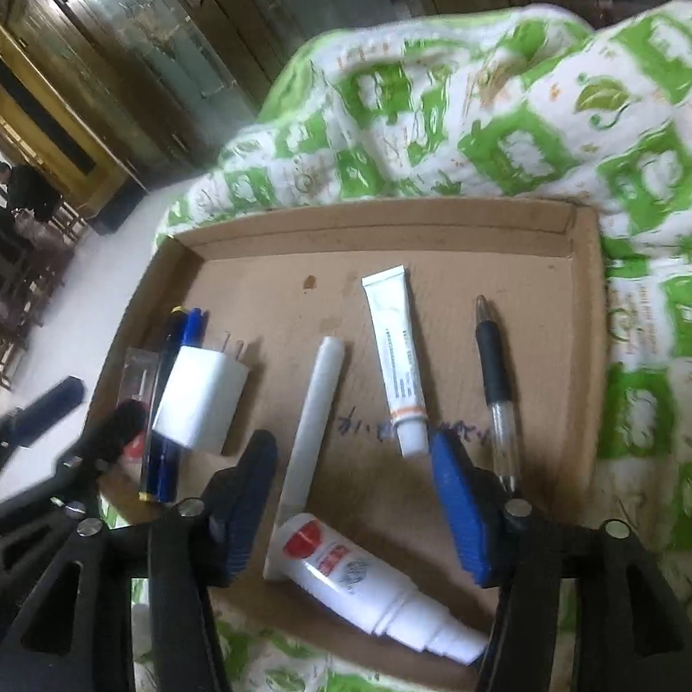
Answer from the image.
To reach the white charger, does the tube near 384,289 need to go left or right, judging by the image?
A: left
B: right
A
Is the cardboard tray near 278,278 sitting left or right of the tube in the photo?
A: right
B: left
B
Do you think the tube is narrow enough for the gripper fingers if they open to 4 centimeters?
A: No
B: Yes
B
